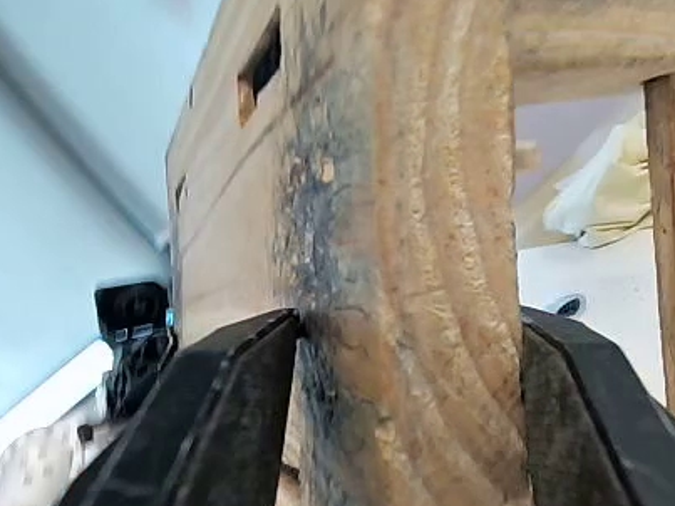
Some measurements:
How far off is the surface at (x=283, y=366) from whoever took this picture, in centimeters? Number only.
8.5
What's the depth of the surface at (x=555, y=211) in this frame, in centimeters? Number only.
60.7
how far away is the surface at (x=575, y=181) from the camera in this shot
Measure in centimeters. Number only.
59.1
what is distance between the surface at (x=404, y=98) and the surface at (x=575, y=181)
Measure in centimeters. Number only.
58.3
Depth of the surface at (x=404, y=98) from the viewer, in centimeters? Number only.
7.9
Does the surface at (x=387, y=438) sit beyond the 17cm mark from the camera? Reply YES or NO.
NO
